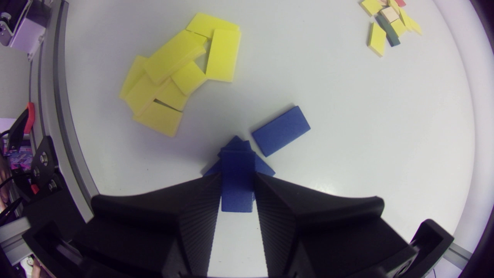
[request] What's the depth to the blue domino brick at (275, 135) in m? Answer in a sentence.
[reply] That's 0.130m.
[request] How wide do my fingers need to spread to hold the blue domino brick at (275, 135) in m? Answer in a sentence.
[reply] I'd say 0.021m.
